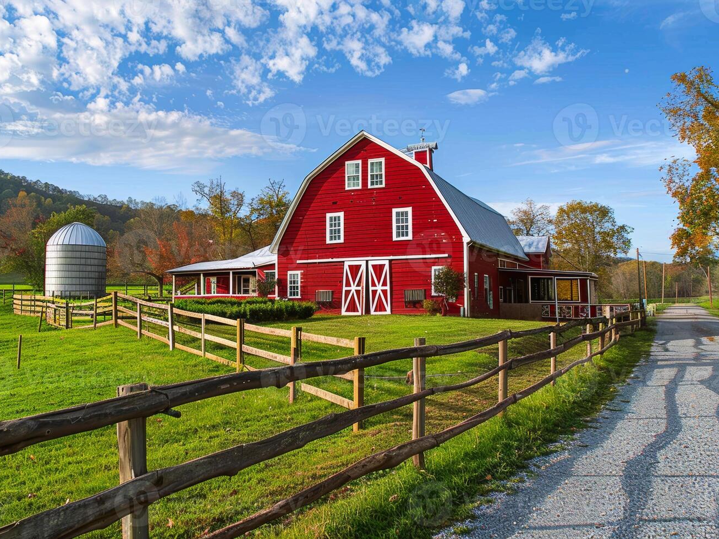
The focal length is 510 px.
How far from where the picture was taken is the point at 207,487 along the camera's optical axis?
500 centimetres

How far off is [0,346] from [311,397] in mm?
13143

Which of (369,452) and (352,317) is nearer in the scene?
(369,452)

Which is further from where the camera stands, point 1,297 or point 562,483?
point 1,297

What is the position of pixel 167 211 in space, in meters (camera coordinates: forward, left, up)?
(65.52, 25.01, 7.55)

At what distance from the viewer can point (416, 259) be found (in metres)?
23.8

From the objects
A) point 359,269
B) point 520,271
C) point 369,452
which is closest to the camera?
point 369,452

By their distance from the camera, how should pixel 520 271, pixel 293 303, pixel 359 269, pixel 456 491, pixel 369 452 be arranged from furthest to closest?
1. pixel 520 271
2. pixel 359 269
3. pixel 293 303
4. pixel 369 452
5. pixel 456 491

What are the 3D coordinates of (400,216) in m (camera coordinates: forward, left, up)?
(24.08, -1.89, 2.49)

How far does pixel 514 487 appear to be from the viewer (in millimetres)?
4560

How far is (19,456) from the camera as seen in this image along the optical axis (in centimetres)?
601

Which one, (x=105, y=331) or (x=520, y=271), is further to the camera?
(x=520, y=271)

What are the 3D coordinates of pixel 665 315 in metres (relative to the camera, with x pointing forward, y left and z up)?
(40.07, -23.38, -3.52)

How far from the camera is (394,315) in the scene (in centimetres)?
2298

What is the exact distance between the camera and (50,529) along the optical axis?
2262 millimetres

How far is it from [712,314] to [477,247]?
2922 centimetres

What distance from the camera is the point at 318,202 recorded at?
25203mm

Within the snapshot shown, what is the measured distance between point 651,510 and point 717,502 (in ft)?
1.99

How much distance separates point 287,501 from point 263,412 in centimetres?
430

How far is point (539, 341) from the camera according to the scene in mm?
16390

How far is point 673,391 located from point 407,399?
6.42 meters

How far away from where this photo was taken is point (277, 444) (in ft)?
11.2

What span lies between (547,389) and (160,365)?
772 cm
